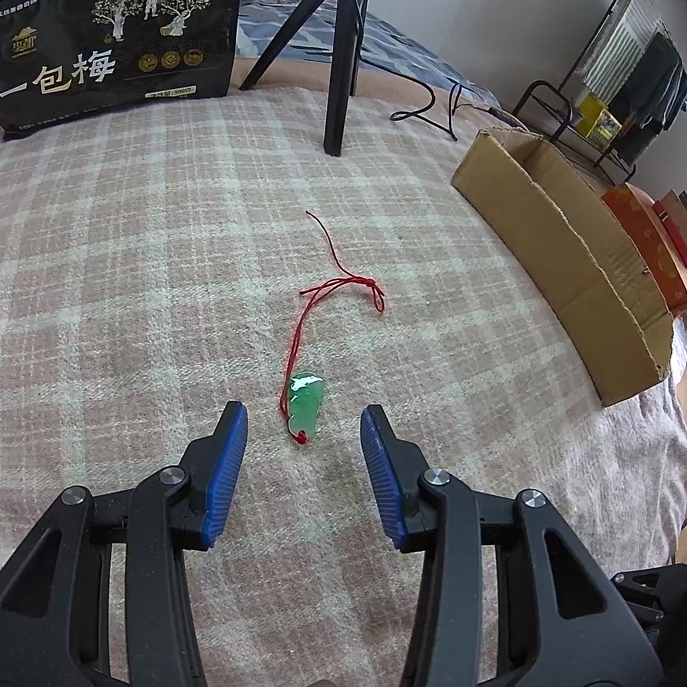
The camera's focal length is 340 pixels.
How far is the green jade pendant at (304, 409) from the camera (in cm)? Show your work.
True size ~ 3.3 cm
Edge pixels: (301, 443), (308, 372)
Apparent size = sqrt((308 - 301)**2 + (443 - 372)**2) = 71 px
Distance from the camera = focal length * true size / apparent size = 340 * 3.3 / 71 = 15.8 cm
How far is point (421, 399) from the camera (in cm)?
16.1
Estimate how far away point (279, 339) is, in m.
0.160
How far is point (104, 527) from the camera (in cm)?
6.2
